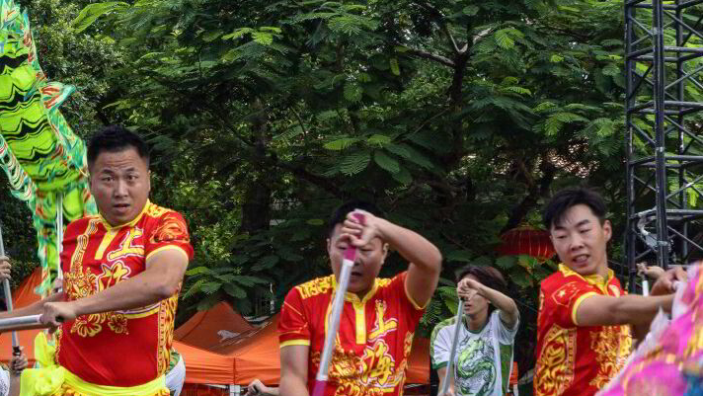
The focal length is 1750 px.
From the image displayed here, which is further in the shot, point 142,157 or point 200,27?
point 200,27

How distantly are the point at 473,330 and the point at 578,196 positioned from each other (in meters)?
3.75

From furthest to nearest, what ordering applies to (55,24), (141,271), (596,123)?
1. (55,24)
2. (596,123)
3. (141,271)

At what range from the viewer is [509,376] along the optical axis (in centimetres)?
1000

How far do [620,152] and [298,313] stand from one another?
7.84 m

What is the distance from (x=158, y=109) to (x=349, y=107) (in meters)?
1.61

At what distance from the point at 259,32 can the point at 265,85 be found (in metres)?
0.40

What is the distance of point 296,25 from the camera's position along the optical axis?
1339cm

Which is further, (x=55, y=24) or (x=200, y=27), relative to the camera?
(x=55, y=24)

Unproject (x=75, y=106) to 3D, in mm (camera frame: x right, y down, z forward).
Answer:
(-2445, -813, 15473)

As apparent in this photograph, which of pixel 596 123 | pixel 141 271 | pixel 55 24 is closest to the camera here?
pixel 141 271

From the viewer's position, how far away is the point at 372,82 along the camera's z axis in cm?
1333

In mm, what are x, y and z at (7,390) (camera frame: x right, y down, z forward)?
(-1519, 850, 7671)

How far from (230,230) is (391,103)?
203 inches

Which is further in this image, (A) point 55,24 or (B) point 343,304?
(A) point 55,24

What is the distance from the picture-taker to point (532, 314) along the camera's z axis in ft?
46.8

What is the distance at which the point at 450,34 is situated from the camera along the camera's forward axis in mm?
13601

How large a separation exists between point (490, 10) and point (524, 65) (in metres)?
0.51

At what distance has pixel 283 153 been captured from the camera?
45.5 feet

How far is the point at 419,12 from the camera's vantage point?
13.5m

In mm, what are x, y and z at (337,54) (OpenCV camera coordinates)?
(-109, -1089, 13322)

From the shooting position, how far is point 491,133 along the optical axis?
13.3 meters

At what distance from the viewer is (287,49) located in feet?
43.3
